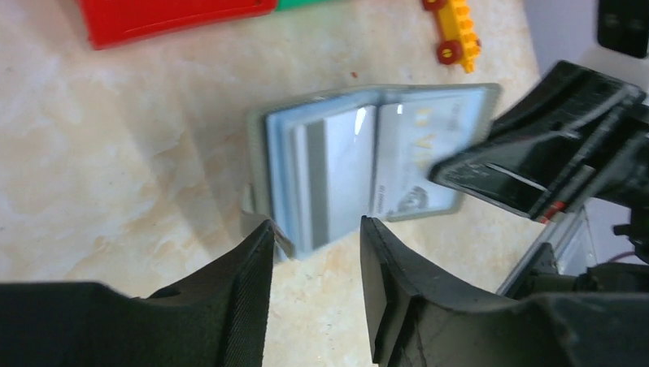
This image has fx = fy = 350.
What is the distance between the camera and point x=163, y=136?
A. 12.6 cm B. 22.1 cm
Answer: B
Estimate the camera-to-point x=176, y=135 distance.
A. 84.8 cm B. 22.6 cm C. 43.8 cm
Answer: B
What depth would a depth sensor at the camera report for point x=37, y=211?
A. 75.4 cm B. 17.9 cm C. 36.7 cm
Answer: B
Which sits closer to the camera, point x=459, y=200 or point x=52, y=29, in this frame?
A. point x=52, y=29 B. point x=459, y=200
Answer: A
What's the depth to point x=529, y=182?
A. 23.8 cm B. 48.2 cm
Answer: A
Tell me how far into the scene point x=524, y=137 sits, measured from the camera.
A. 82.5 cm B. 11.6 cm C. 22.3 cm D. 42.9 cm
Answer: C
